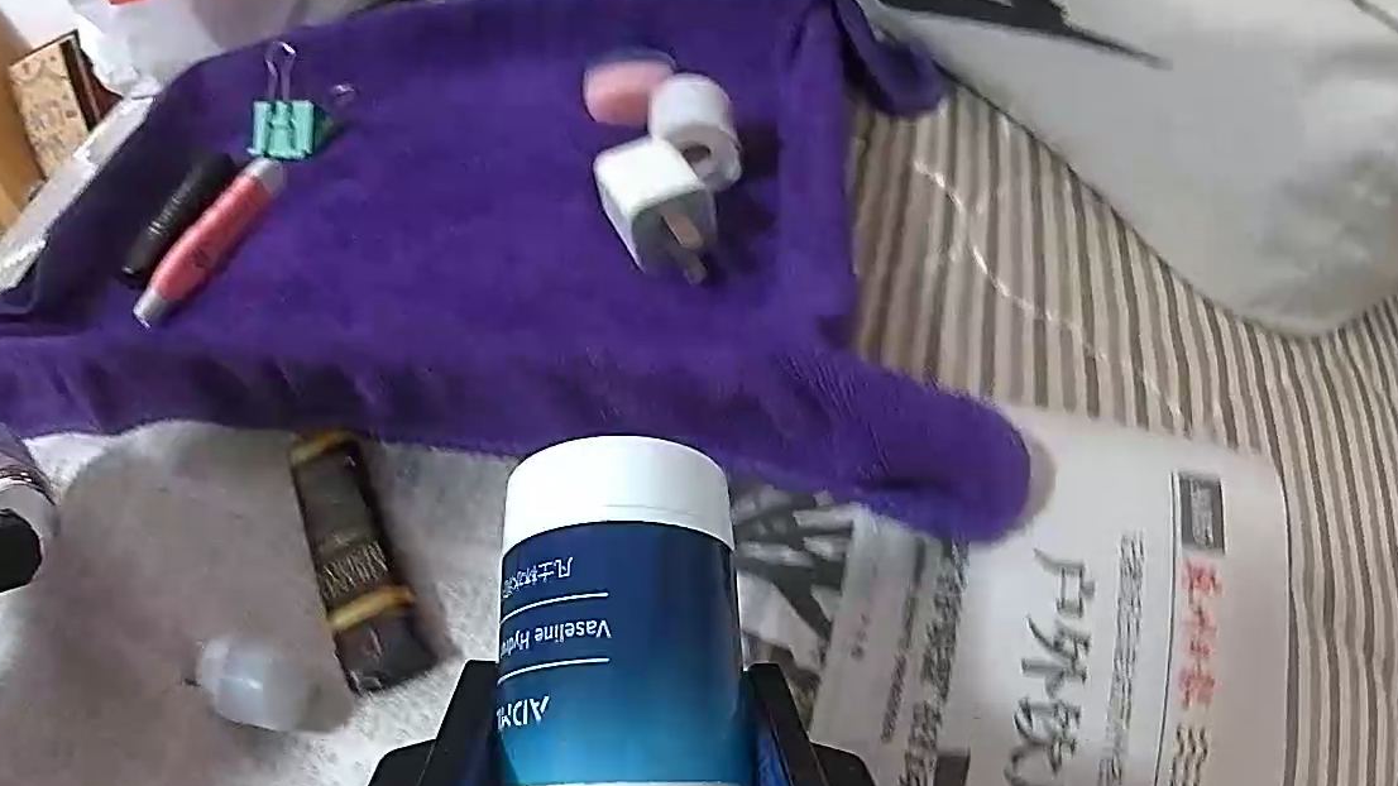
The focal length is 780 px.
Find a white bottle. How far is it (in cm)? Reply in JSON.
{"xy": [623, 747], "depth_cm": 9.5}
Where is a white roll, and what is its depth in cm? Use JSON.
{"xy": [686, 109], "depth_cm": 22.4}
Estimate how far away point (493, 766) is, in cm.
10.1
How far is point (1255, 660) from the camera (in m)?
0.133
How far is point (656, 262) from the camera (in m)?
0.223
